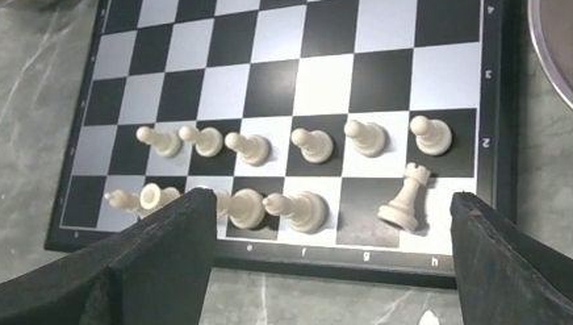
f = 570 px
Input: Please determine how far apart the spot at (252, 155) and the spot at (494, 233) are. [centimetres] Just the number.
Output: 19.7
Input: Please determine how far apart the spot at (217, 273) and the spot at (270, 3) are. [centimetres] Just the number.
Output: 15.2
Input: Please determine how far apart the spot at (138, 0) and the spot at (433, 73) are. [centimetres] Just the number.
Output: 21.5
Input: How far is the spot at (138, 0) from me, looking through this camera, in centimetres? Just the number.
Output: 38.1
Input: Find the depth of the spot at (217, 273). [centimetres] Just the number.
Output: 31.8
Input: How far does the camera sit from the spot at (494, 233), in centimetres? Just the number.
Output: 10.6
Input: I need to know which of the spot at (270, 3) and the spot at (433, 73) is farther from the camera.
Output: spot at (270, 3)
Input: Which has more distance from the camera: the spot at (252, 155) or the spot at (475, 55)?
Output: spot at (252, 155)
